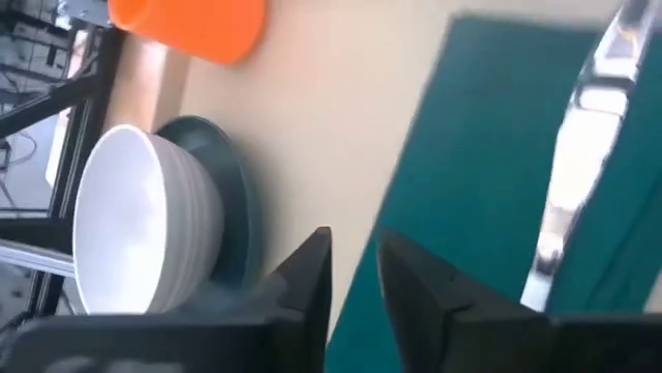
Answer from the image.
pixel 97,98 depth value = 463 mm.
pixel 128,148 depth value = 267 mm.
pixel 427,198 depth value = 189 mm.
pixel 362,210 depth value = 221 mm.
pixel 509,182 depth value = 165 mm.
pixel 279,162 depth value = 270 mm.
